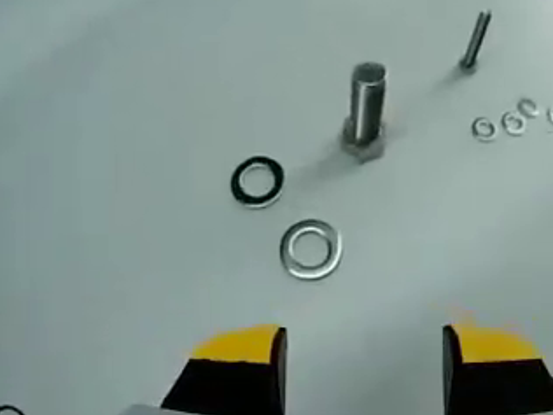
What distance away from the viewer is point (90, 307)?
226mm

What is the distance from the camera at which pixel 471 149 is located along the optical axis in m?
0.223

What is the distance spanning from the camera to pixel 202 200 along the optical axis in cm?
24.1

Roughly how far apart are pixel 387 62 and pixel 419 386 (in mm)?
229

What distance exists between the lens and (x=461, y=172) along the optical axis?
218 mm

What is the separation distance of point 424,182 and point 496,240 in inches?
2.33

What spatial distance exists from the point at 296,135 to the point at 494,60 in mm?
177

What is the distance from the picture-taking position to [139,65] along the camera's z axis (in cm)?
30.3

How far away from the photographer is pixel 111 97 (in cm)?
29.4

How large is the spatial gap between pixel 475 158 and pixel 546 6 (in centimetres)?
23.1

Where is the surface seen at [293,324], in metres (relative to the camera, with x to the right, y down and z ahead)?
(0.007, 0.066, 0.203)

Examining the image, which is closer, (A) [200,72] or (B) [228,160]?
(B) [228,160]

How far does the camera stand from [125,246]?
0.783 feet

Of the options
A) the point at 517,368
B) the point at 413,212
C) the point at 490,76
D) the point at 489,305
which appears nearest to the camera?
the point at 517,368

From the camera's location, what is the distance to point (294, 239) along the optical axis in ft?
0.726

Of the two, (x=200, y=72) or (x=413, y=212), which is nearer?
(x=413, y=212)

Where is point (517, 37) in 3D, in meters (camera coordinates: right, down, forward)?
(0.210, -0.151, 0.254)

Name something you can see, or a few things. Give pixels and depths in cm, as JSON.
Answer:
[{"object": "thick threaded stud", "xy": [366, 109], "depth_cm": 19.3}, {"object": "thinner dark bolt", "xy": [476, 39], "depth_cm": 21.5}, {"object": "white table", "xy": [126, 90], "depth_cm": 29.3}, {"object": "black washer", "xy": [258, 181], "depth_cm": 24.0}, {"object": "bright steel washer", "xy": [310, 249], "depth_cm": 21.7}]
